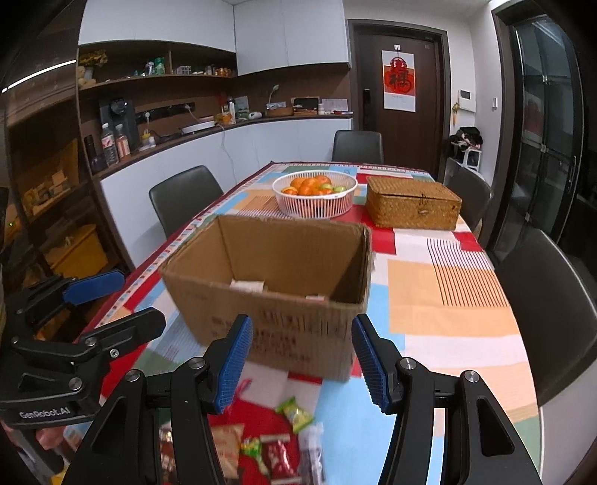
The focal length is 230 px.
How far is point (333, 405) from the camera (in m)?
0.237
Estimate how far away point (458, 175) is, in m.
0.758
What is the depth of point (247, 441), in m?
0.185
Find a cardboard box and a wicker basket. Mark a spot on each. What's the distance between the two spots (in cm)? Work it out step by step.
Cardboard box: at (299, 258), depth ~ 34.0 cm
Wicker basket: at (396, 202), depth ~ 51.9 cm
Difference in the image plane ~ 27.1 cm
Depth difference = 51.9 - 34.0 = 17.9 cm
Distance = sqrt(difference in the image plane**2 + depth difference**2) = sqrt(27.1**2 + 17.9**2) = 32.5 cm
